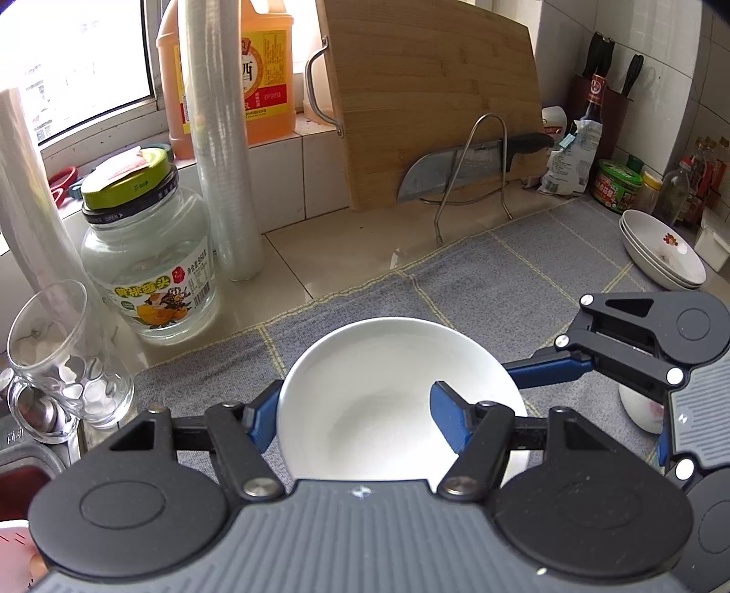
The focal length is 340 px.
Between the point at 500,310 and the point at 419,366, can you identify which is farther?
the point at 500,310

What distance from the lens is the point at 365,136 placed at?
11.32 inches

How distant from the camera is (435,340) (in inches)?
6.52

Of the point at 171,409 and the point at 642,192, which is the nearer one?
the point at 171,409

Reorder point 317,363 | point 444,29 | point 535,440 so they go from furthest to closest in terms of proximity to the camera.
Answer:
point 444,29
point 317,363
point 535,440

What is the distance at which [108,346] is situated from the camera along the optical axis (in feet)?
0.644

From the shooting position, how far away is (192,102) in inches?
7.74

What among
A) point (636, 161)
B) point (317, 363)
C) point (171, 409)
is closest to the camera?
point (317, 363)

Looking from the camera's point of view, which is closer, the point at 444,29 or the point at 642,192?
the point at 444,29

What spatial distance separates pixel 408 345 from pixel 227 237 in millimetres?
205

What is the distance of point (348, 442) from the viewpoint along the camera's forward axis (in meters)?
0.147

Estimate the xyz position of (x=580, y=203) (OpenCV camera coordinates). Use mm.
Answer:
(396, -188, 505)

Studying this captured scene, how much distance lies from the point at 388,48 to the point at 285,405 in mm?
327

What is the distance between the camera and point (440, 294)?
0.319 metres

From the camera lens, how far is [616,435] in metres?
0.218

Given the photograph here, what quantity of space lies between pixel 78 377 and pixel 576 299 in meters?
0.461

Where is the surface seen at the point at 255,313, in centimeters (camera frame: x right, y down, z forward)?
(-9.4, 0.6, 29.4)

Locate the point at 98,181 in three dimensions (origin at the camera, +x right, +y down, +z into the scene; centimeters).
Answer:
(-17.9, -8.6, 17.0)

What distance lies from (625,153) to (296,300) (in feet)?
2.446

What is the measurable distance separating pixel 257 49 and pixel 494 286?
0.331 meters

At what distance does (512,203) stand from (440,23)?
0.289 meters

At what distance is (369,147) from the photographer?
0.293m

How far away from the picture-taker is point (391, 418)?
16.0cm
